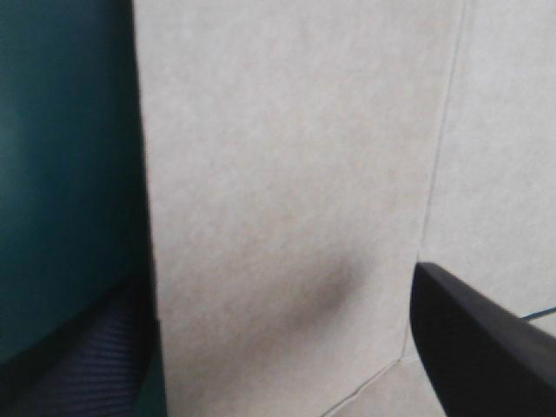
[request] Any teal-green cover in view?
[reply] yes
